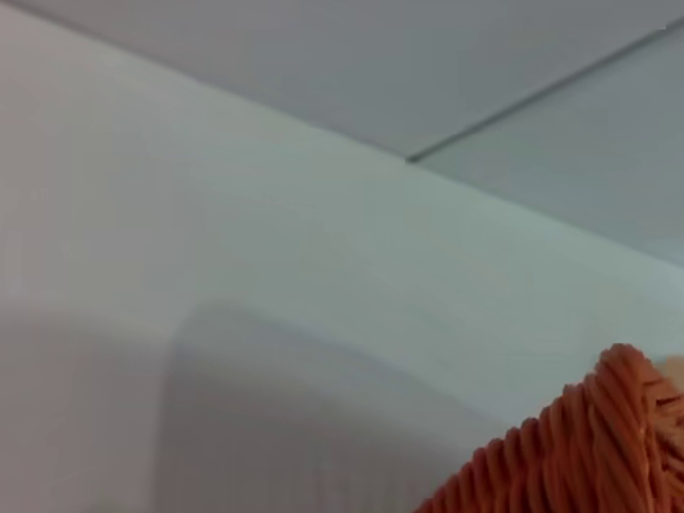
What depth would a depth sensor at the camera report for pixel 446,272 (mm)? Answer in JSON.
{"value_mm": 423}
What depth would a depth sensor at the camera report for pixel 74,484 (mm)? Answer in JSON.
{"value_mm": 253}
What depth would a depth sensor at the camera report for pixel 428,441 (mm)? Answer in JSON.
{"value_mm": 369}
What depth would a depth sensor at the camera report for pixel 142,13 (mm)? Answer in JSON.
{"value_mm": 314}
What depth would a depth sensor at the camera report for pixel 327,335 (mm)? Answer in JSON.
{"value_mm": 348}
